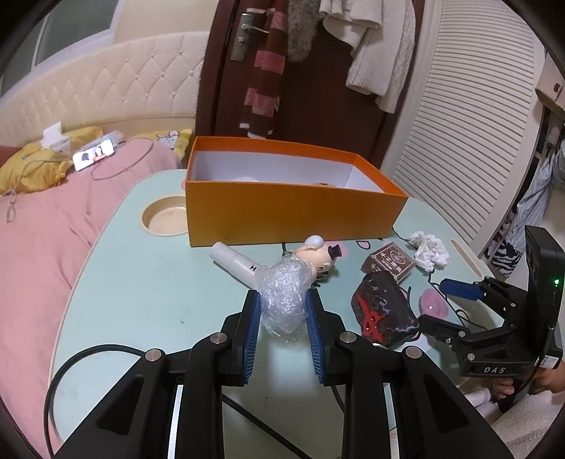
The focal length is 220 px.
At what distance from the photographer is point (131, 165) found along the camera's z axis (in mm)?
460

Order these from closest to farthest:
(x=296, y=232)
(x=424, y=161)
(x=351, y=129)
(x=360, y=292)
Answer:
(x=360, y=292)
(x=296, y=232)
(x=424, y=161)
(x=351, y=129)

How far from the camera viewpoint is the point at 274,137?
0.765 m

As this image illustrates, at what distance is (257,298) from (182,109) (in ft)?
2.624

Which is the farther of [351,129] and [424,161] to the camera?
[351,129]

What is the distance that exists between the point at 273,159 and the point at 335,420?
11.41 inches

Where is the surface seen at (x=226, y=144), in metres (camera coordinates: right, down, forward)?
(-0.071, -0.120, 0.248)

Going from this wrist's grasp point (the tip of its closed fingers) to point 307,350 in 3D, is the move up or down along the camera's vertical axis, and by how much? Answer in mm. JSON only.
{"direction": "down", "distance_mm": 43}

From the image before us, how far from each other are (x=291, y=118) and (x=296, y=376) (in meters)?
0.811

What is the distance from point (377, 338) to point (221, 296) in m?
0.120

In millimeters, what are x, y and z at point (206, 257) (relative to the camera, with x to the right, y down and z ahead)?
(-69, 16, 187)

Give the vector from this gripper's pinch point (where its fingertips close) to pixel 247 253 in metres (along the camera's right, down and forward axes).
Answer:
(-0.033, -0.022, 0.070)

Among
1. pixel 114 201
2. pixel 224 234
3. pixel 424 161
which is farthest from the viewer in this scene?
pixel 424 161

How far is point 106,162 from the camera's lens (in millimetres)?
488

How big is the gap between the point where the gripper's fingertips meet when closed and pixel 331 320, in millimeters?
48

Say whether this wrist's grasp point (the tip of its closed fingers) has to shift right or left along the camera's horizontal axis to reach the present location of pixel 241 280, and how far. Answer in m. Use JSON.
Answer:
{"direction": "left", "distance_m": 0.032}

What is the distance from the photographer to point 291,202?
0.184 m

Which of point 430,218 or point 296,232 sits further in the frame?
point 430,218

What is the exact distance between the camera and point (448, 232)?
342mm

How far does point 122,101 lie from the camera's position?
0.527 meters

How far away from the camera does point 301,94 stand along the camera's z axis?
663 millimetres

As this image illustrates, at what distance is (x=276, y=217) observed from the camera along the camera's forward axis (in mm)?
192

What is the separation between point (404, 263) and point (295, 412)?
177 millimetres

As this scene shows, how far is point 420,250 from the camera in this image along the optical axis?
0.795 feet

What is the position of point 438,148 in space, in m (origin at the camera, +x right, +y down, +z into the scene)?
(0.569, -0.334, 0.592)

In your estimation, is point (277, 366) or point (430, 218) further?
point (430, 218)

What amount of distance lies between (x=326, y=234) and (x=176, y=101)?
75.1 centimetres
